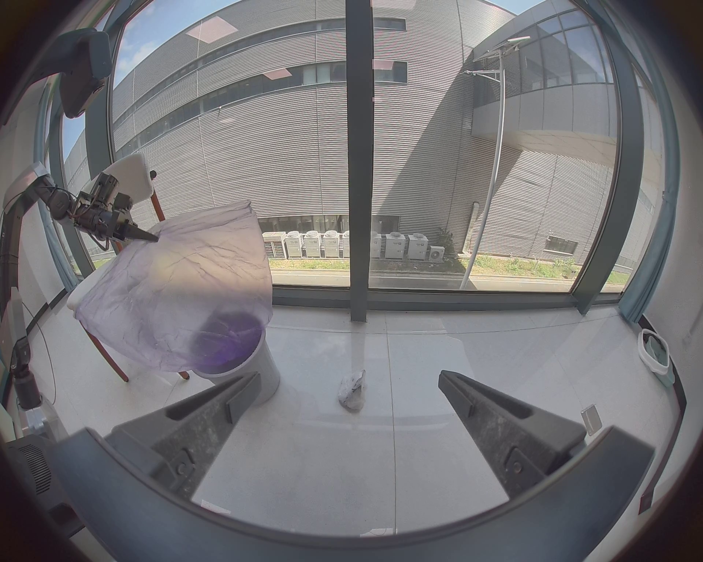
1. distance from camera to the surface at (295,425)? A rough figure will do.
44 centimeters
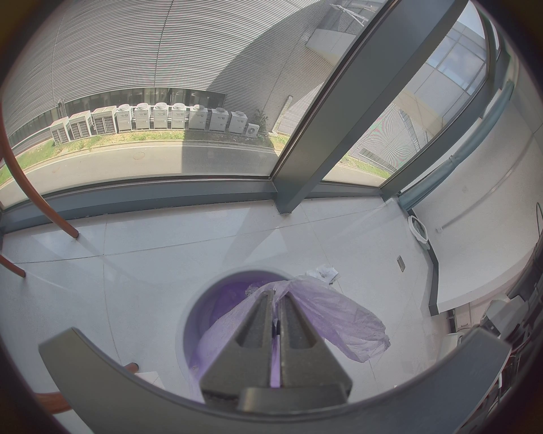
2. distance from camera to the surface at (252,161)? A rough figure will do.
52 centimeters
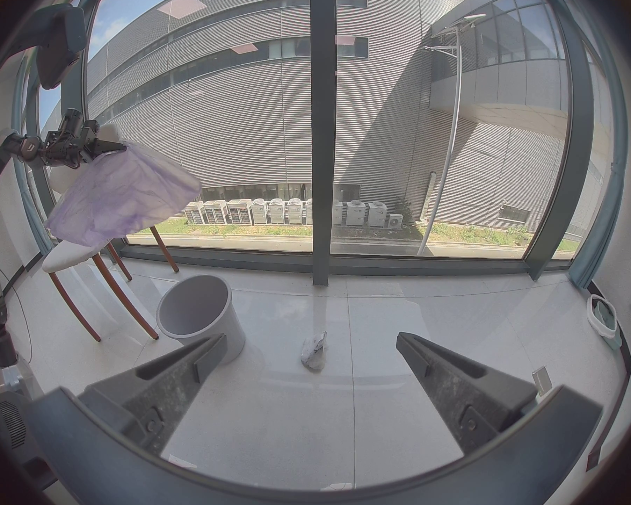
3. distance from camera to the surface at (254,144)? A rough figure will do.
62 centimeters
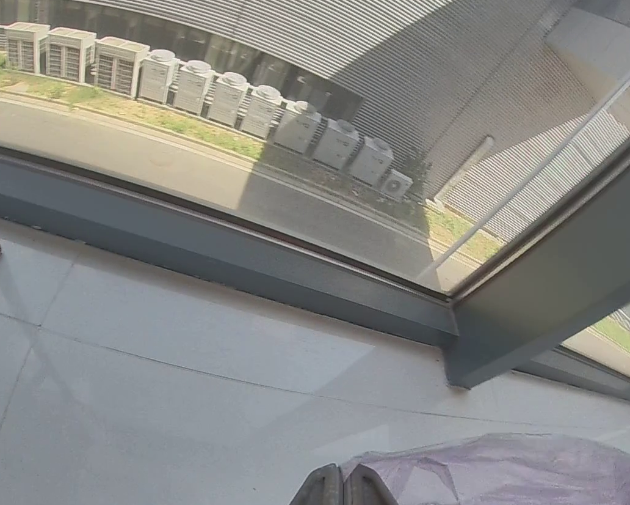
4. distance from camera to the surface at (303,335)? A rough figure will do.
46 centimeters
